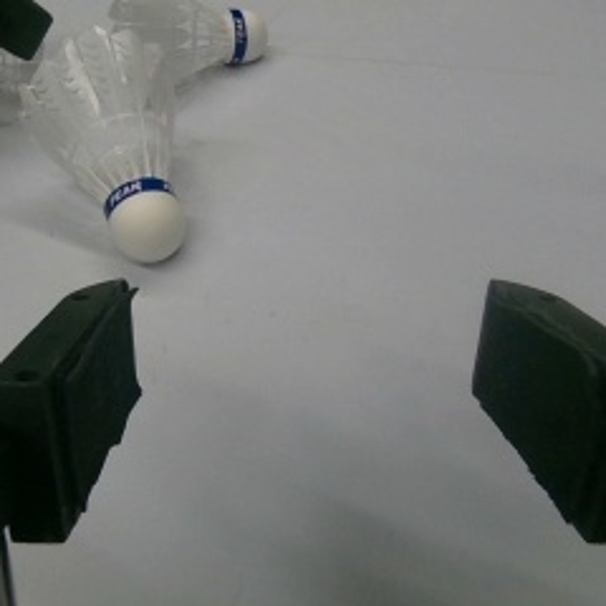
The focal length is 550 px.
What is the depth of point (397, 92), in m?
0.258
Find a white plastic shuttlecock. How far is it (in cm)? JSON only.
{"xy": [97, 97], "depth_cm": 18.7}
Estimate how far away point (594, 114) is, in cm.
22.9
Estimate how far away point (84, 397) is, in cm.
7.3
